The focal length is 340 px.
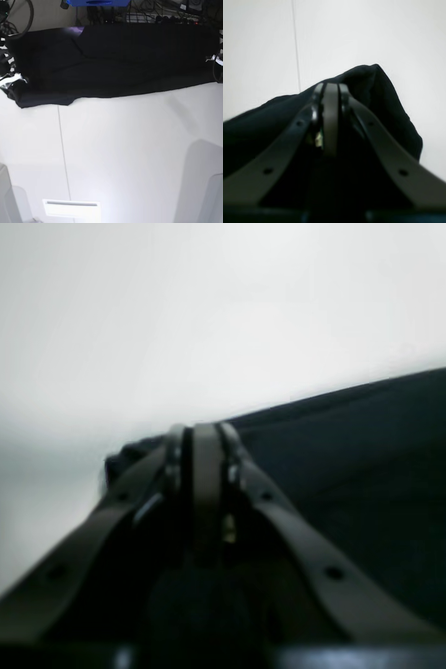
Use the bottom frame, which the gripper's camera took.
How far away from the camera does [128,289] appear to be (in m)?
0.226

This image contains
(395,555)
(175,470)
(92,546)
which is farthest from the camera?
(395,555)

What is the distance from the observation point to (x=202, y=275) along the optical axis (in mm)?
233

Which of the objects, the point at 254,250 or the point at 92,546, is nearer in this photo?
the point at 92,546

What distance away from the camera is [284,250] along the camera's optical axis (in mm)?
242

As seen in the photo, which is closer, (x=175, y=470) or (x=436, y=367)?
(x=175, y=470)

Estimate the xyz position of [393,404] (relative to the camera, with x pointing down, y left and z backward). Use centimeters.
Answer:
(-2.4, -10.1, -20.8)

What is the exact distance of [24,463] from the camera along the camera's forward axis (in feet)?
0.659

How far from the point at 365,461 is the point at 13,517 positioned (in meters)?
0.213

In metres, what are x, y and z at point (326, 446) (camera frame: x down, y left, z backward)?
(0.000, -0.059, -0.200)

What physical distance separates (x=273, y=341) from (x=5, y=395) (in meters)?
0.179

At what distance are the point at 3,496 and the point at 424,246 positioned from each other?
336 mm

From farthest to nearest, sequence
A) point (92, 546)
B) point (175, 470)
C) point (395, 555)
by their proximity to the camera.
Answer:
1. point (395, 555)
2. point (175, 470)
3. point (92, 546)

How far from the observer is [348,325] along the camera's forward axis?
0.238m

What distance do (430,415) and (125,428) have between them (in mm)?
186

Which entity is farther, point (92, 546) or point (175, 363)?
point (175, 363)

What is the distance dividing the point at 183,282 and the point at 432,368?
7.07 inches

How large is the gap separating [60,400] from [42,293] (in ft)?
0.250

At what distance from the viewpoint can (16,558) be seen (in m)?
0.192

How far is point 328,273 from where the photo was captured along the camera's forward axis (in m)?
0.243

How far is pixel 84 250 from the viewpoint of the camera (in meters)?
0.227

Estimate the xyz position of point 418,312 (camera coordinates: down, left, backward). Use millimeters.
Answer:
(-93, -135, -245)

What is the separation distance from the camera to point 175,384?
8.64 inches
